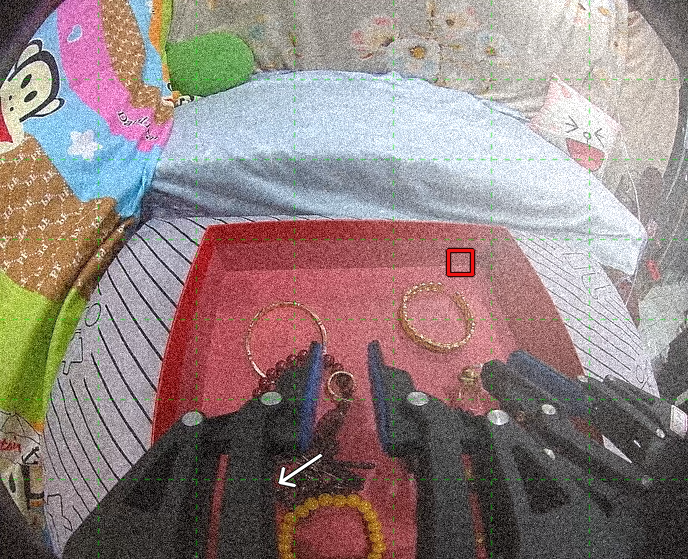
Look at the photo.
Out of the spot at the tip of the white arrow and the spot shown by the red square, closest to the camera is the spot at the tip of the white arrow.
